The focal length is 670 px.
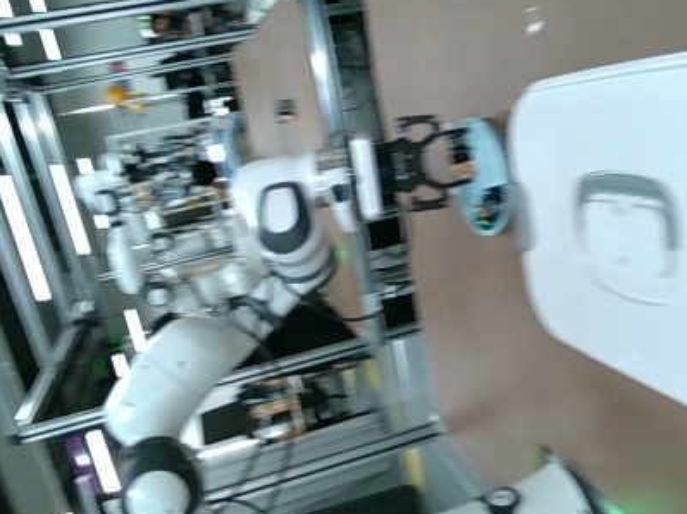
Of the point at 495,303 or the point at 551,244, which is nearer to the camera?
the point at 551,244

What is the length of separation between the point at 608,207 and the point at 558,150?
7.5cm

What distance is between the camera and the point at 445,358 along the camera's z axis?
148.2 cm

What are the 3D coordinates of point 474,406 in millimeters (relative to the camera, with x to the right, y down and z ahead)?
(275, 315, 1366)

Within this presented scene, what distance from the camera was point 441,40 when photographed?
3.678ft

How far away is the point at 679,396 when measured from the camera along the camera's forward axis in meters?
0.452

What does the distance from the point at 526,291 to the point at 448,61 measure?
0.400 meters

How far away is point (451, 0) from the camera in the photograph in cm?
105.0

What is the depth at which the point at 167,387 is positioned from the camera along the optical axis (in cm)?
77.8

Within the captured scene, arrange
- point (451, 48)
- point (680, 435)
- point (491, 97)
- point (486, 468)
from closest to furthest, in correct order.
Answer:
point (680, 435) < point (491, 97) < point (451, 48) < point (486, 468)

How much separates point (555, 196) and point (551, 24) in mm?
327

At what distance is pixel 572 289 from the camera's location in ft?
1.865

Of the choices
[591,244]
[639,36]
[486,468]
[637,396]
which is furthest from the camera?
[486,468]

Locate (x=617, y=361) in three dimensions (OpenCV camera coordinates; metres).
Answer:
(0.221, 0.085, 0.519)

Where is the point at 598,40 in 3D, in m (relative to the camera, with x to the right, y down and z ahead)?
(0.273, -0.232, 0.712)

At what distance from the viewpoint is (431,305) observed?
1.496 m

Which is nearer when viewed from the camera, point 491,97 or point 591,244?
point 591,244

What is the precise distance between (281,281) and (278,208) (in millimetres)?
97

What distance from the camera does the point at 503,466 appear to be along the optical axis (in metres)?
1.272

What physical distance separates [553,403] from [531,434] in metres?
0.132

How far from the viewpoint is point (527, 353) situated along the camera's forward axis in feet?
3.446

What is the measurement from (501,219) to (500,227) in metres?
0.015

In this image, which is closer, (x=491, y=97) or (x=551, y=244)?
(x=551, y=244)
